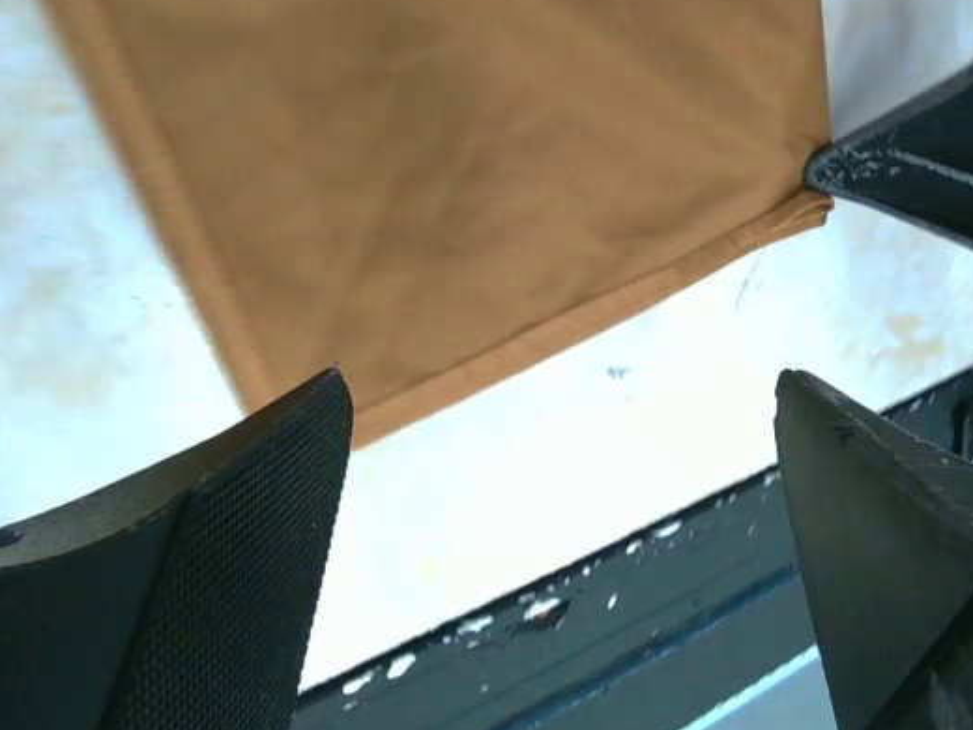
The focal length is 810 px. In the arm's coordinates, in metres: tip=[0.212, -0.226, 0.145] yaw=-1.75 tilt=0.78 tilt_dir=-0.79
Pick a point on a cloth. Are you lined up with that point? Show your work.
Cloth: at (448, 51)
Spot straight below the gripper: (364, 256)
Error right in the image ≈ 0.029 m
Error up in the image ≈ 0.064 m
Image right, in the arm's axes = (cos(yaw), sin(yaw)) = (cos(-1.75), sin(-1.75)) = (-0.178, -0.984)
Image up, in the arm's axes = (-sin(yaw), cos(yaw)) = (0.984, -0.178)
Move = error right × image right + error up × image up = 0.029 × (-0.178, -0.984) + 0.064 × (0.984, -0.178) = (0.058, -0.040) m
New position = tip + move = (0.212, -0.226) + (0.058, -0.040) = (0.270, -0.266) m
Distance to move = √(0.058² + (-0.040)²) = 0.070 m
Lined up (within 0.02 m)? 0.070 ≥ 0.02, so no
